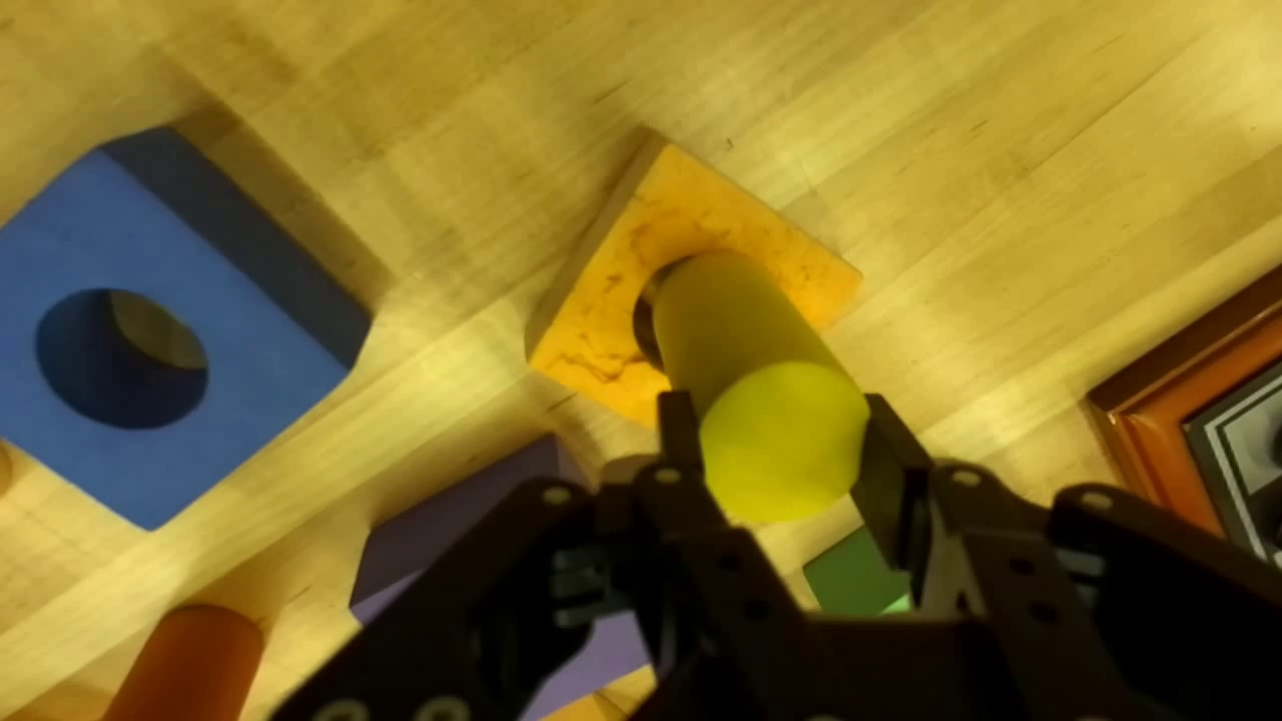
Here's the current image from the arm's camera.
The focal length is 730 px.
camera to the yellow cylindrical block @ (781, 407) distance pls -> 0.150 meters
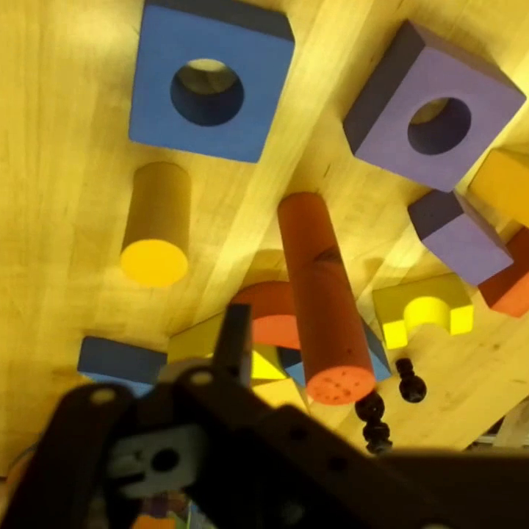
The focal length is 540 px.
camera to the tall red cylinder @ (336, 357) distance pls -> 0.275 meters
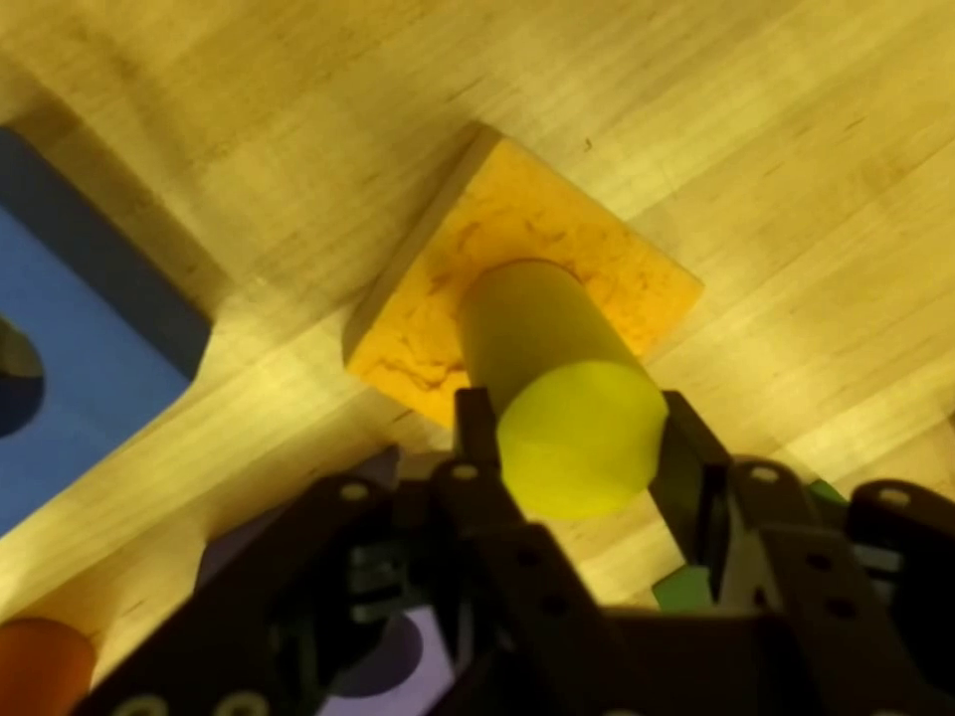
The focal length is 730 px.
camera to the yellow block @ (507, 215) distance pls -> 0.184 meters
